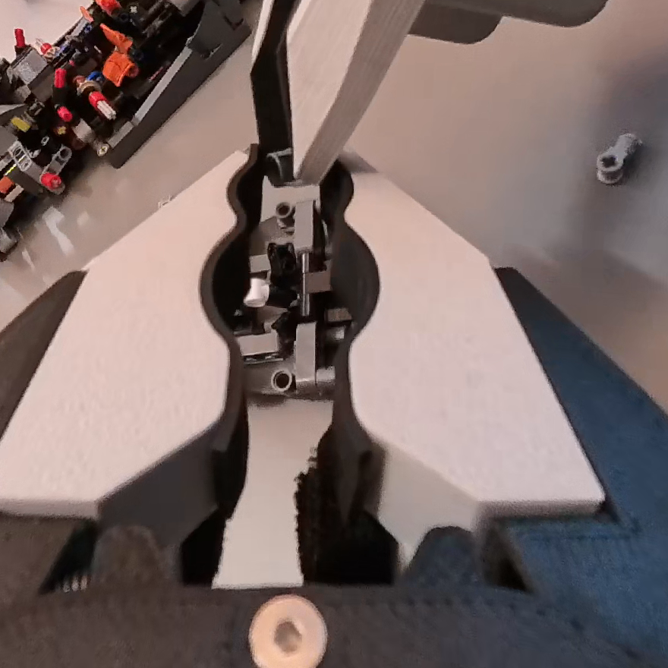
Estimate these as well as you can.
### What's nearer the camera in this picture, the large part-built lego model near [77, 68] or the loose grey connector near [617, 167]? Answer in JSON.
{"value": "loose grey connector"}

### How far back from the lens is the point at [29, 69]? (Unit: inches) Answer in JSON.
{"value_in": 11.5}

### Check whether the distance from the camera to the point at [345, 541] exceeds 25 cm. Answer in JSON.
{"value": false}

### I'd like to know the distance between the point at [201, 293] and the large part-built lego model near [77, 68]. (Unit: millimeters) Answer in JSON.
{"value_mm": 270}

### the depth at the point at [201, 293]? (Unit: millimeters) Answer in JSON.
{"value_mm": 89}

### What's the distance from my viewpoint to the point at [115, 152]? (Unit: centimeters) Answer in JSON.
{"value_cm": 29.2}

